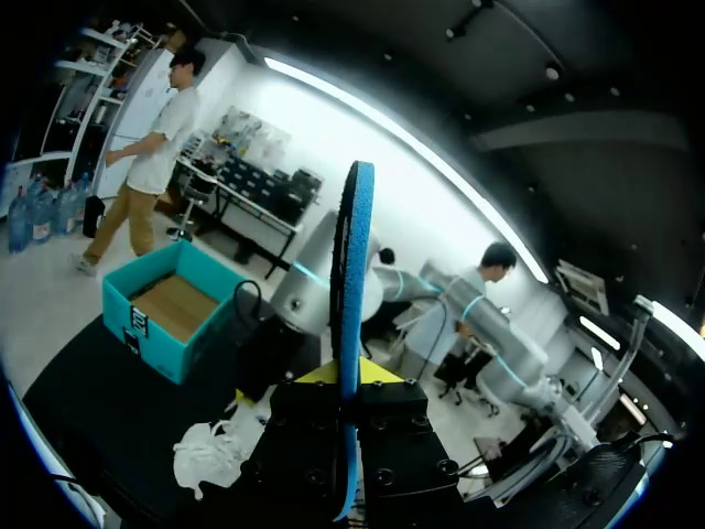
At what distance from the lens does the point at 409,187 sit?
310.5 cm

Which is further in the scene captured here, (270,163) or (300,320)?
(270,163)

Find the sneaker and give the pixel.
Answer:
[215, 457]

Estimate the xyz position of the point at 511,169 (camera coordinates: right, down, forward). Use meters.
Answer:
(2.423, -1.547, 2.699)

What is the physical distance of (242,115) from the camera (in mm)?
2533

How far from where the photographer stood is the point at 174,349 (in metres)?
0.36

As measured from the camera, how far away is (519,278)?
3752mm

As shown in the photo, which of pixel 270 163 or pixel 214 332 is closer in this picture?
pixel 214 332

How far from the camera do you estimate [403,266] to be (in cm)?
343.1

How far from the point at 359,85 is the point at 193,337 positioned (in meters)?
3.25

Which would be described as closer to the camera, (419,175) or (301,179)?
(301,179)

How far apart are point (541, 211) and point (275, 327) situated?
14.432 ft

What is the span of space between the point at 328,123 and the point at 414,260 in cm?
235.5

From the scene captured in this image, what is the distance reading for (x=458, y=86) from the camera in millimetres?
1873

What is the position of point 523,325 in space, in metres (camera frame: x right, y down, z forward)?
(3.700, 1.195, 3.950)

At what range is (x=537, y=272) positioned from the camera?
3396mm

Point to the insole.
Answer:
(354, 287)

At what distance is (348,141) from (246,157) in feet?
4.53

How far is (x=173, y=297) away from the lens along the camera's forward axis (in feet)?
1.98
